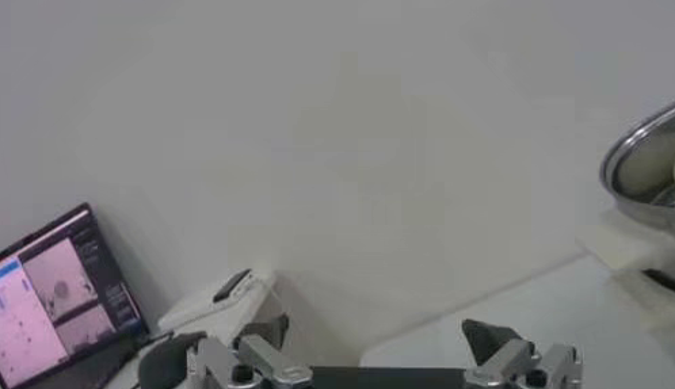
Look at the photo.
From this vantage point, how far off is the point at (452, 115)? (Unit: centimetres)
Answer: 64.8 cm
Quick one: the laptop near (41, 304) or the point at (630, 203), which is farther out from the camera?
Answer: the laptop near (41, 304)
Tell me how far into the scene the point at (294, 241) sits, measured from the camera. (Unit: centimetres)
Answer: 73.9 cm
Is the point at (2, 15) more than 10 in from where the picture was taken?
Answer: yes
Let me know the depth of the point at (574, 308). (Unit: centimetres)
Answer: 57.5 cm
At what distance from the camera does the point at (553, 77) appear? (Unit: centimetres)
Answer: 61.2 cm
